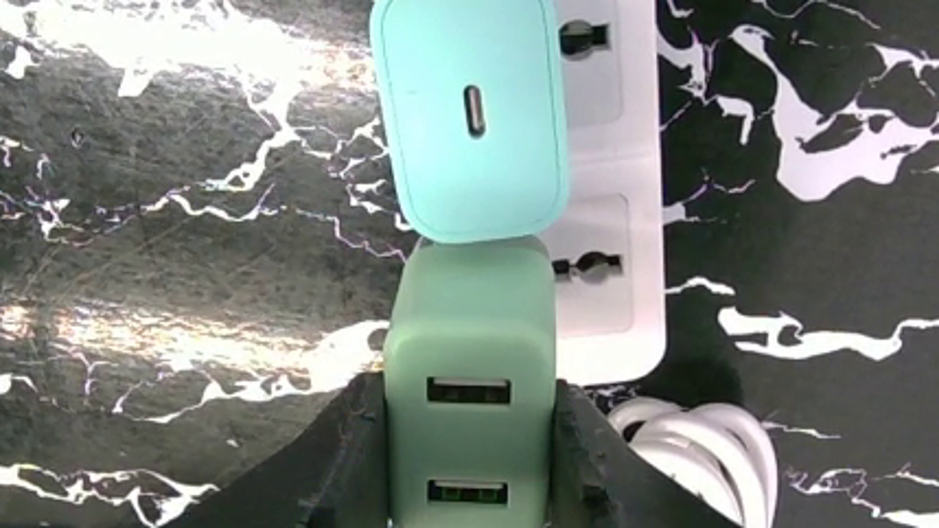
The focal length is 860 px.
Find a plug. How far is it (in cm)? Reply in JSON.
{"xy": [471, 338], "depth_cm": 12.5}
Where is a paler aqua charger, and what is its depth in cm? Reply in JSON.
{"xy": [471, 93], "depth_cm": 12.9}
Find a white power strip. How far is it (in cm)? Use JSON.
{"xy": [622, 158], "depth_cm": 17.7}
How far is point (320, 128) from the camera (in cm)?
20.5
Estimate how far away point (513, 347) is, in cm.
12.5
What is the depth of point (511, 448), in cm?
12.9
